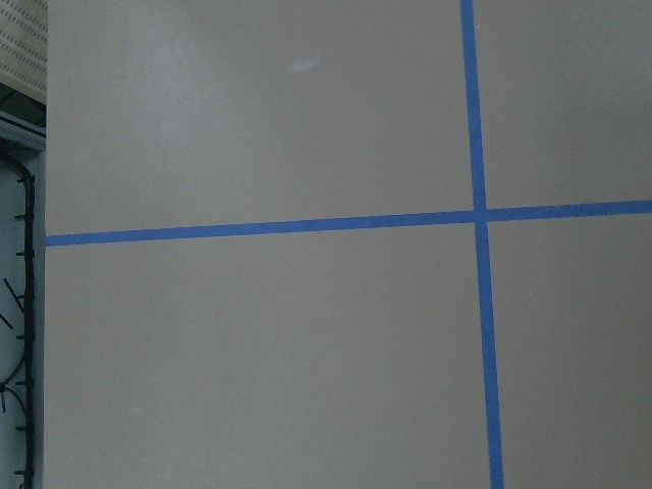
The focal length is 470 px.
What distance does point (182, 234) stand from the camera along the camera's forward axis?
433 millimetres

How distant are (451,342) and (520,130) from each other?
0.597ft

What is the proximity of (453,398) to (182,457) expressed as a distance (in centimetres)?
24.3

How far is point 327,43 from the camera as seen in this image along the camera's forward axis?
41.9 centimetres

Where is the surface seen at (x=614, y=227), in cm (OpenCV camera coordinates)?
(22.6, -1.5, 37.0)

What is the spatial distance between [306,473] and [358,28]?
38.7 cm

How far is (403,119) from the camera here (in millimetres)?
404

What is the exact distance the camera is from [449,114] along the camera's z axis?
1.303 ft

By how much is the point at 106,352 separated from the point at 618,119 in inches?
19.08

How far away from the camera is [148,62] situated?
1.475 ft

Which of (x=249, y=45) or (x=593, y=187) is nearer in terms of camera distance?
(x=593, y=187)

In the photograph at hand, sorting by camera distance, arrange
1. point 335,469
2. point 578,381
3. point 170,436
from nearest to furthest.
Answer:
point 578,381, point 335,469, point 170,436

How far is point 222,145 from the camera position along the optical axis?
0.431 meters

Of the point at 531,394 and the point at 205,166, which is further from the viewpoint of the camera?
the point at 205,166

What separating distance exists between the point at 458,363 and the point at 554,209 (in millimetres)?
146

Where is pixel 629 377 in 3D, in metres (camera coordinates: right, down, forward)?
(0.233, 0.101, 0.362)

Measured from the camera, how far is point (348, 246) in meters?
0.406

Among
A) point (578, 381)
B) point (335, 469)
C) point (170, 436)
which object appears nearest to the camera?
point (578, 381)

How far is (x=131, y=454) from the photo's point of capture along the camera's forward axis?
0.429 meters

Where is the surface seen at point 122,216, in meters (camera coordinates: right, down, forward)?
(-0.191, -0.028, 0.444)

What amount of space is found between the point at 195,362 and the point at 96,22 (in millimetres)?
343

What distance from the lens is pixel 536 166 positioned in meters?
0.383

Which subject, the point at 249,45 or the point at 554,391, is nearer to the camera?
the point at 554,391
